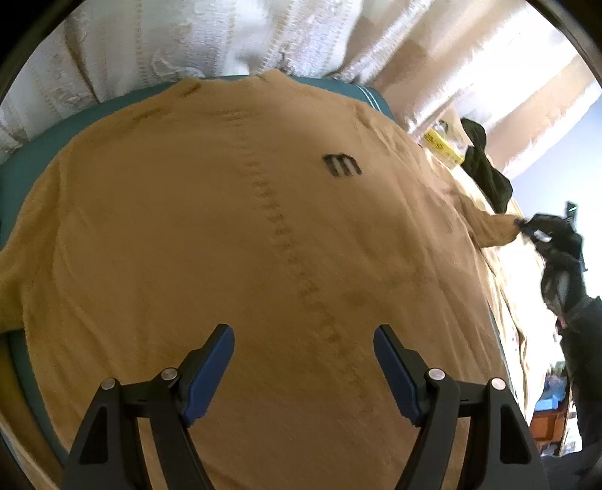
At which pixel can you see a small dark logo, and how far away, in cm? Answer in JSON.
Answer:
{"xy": [341, 164], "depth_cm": 21.4}

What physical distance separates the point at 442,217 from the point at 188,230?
27.2 cm

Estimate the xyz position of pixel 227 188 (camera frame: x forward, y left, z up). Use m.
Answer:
(0.168, 0.057, 0.053)

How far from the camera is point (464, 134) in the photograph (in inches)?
14.53

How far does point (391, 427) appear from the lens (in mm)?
136

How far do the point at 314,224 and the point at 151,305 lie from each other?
13.3cm

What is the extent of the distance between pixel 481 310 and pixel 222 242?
0.281m

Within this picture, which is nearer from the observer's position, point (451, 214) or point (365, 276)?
point (365, 276)

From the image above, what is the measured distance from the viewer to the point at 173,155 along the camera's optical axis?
0.530ft

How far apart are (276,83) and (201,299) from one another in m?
0.255

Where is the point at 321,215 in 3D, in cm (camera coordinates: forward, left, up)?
(18.5, -1.7, 3.4)

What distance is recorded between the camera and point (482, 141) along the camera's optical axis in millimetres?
430

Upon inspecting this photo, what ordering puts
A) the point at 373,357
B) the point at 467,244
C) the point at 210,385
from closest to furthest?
the point at 210,385 → the point at 373,357 → the point at 467,244

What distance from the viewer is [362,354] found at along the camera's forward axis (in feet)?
0.505

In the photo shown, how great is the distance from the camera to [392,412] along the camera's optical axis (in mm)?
142

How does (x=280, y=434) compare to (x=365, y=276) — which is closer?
(x=280, y=434)

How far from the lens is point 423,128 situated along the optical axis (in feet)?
1.077

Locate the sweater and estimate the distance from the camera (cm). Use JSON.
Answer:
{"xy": [241, 241], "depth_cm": 15.9}

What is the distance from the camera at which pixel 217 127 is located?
183 millimetres
